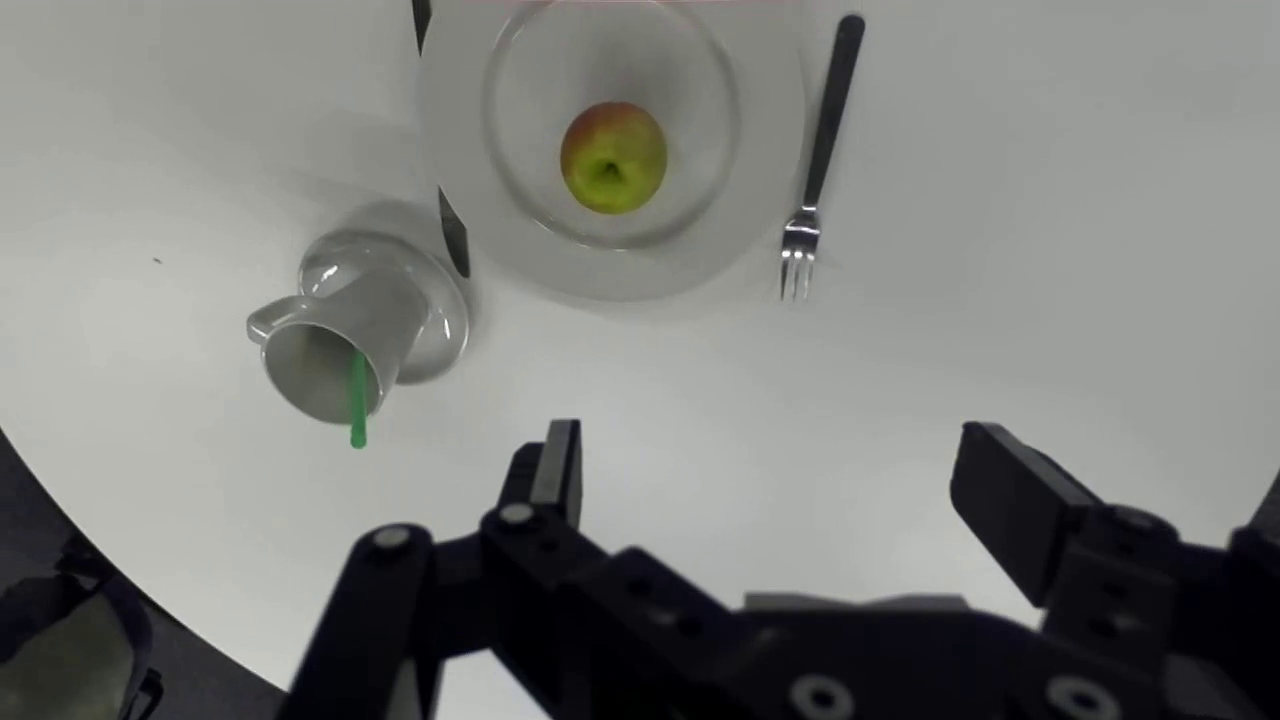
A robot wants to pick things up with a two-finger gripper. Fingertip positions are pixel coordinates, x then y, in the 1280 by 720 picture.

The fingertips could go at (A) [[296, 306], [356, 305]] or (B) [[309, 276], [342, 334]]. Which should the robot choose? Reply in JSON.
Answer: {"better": "B", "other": "too_narrow"}

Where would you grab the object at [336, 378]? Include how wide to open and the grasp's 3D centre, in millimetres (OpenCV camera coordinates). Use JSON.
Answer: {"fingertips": [[310, 425], [405, 401]], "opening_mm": 64, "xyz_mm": [-150, 30, 375]}

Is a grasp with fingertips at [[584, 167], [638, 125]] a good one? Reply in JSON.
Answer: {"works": false, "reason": "too_narrow"}

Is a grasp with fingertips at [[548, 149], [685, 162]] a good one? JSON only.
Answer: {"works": true}

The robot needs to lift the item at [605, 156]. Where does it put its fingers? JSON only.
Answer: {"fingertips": [[557, 116], [672, 192]]}

